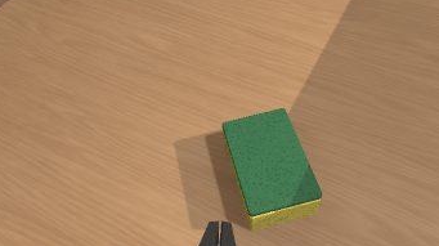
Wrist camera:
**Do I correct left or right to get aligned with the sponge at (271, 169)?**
Easy: right.

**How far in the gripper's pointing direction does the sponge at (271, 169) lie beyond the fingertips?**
154 millimeters along the approach axis.

